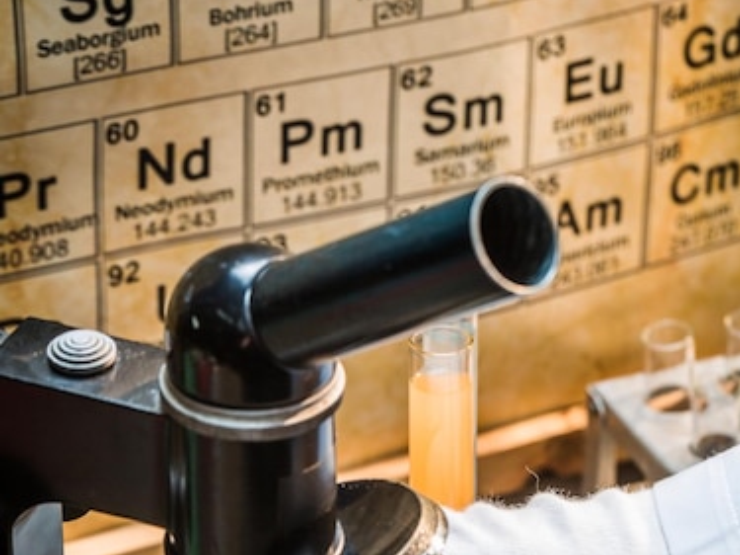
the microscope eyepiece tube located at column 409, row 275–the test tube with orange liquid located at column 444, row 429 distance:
33.3 centimeters
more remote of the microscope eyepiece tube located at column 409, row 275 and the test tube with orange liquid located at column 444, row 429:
the test tube with orange liquid
